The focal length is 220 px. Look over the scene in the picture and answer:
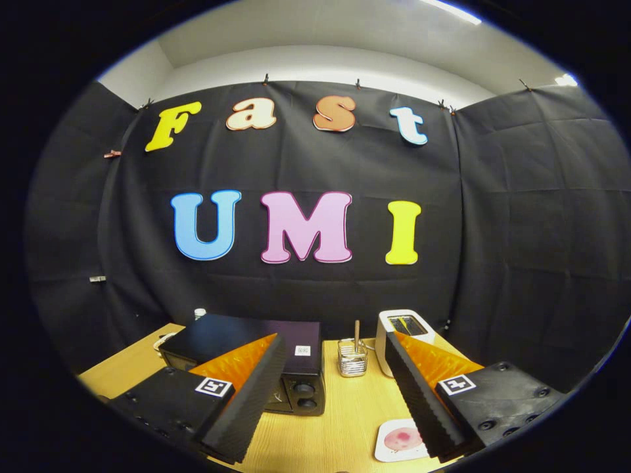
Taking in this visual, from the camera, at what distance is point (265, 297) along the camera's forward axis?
83.2cm

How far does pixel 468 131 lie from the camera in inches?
32.98

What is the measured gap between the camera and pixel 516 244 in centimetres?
61.7

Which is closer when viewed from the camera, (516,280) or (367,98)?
(516,280)

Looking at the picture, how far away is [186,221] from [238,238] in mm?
269

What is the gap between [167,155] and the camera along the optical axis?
816 mm

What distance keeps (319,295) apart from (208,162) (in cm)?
82.6

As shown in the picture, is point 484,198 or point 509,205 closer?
point 509,205

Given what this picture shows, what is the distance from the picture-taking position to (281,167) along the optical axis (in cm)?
86.0

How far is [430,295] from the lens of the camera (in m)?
0.898

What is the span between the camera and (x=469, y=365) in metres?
0.069

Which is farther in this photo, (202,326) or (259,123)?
(259,123)

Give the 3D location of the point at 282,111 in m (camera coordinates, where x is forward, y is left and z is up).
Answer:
(0.862, 0.177, 0.688)

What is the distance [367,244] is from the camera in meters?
0.874

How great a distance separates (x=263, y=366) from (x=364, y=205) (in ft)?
2.795

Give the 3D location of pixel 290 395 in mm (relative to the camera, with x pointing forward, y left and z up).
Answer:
(263, 52, -304)

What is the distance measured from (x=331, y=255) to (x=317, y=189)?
31.3cm

